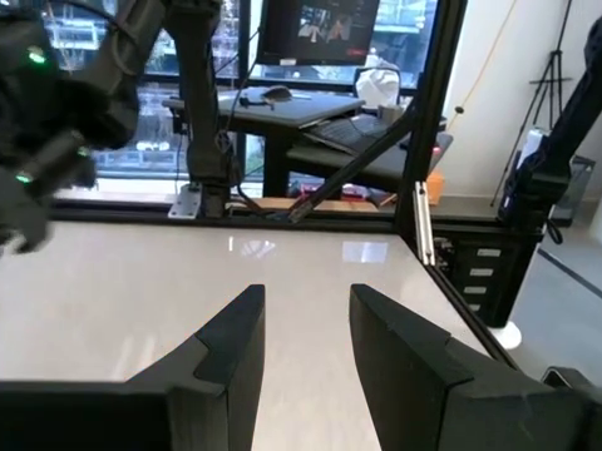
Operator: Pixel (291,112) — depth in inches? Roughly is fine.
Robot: roughly 46 inches
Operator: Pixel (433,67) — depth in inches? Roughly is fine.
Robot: roughly 27 inches
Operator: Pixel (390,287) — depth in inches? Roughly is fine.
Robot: roughly 24 inches
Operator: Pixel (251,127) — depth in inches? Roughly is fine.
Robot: roughly 43 inches
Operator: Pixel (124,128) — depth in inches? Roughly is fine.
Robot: roughly 14 inches
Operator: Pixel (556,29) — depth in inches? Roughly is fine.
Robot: roughly 131 inches
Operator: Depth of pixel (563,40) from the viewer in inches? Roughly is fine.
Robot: roughly 133 inches
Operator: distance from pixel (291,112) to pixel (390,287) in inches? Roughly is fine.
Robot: roughly 28 inches
